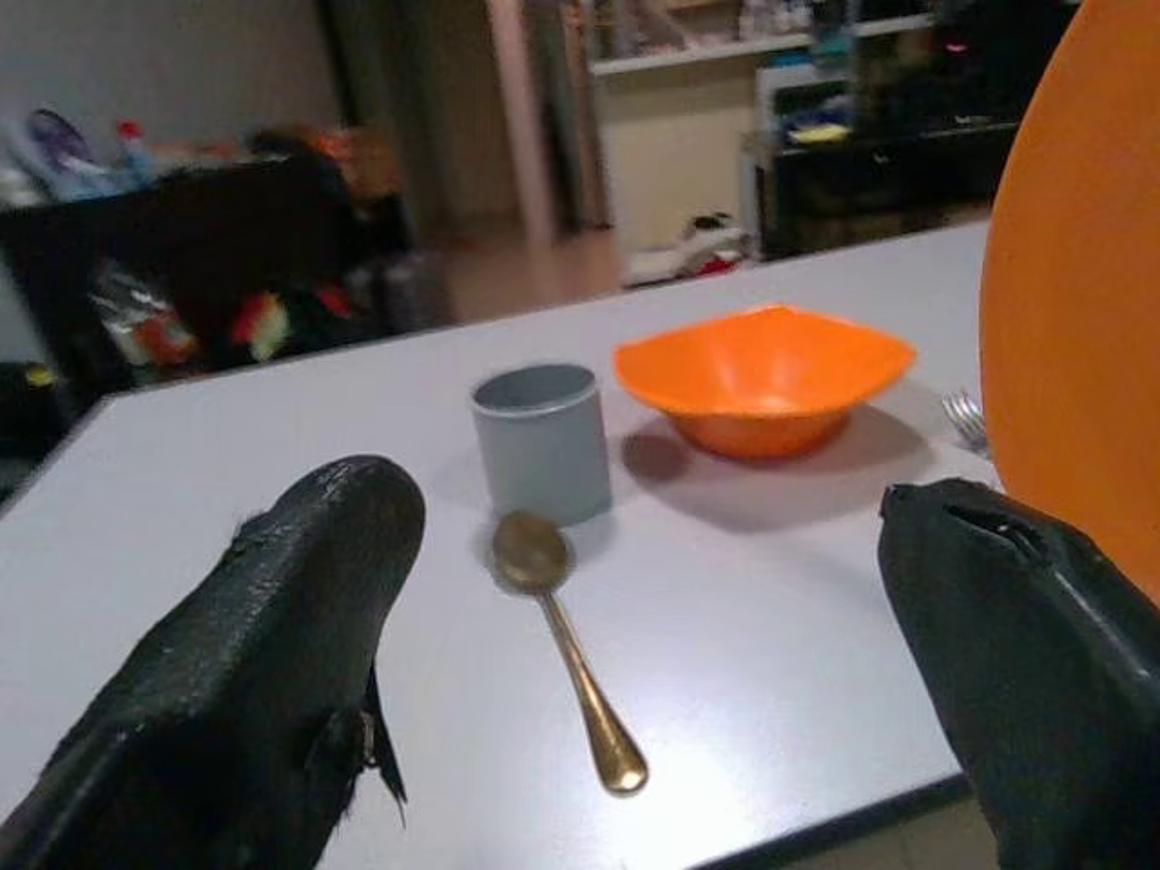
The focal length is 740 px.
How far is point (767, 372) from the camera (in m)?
0.547
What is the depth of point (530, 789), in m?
0.286
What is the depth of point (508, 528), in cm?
41.5
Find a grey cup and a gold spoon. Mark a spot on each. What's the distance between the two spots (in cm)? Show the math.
Grey cup: pixel (539, 443), depth ~ 41.8 cm
Gold spoon: pixel (566, 655), depth ~ 34.5 cm
Offset across the image ~ 10.0 cm
Depth offset = 41.8 - 34.5 = 7.3 cm
Distance = sqrt(offset across the image**2 + depth offset**2) = sqrt(10.0**2 + 7.3**2) = 12.4 cm
